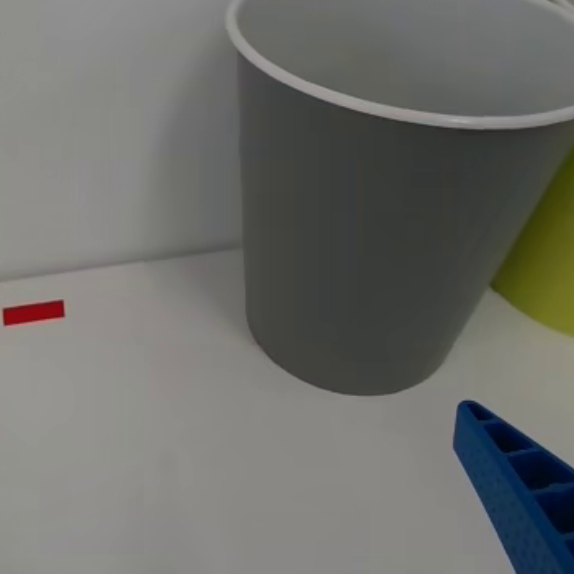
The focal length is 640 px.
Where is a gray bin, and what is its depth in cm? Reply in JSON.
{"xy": [412, 190], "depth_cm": 31.7}
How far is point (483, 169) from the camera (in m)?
0.306
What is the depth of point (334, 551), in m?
0.362
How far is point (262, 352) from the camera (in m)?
0.479
